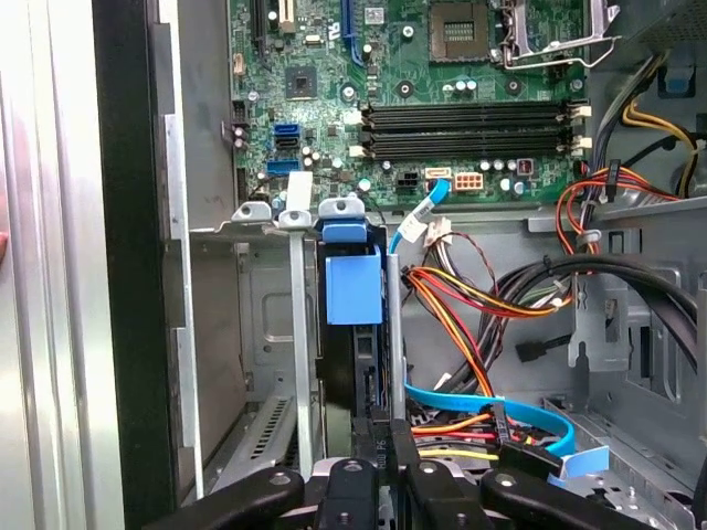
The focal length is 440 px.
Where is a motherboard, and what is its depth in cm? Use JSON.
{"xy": [387, 98], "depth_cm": 30.3}
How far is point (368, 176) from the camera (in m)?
0.30
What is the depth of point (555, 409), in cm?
30.1
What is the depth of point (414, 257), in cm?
31.8
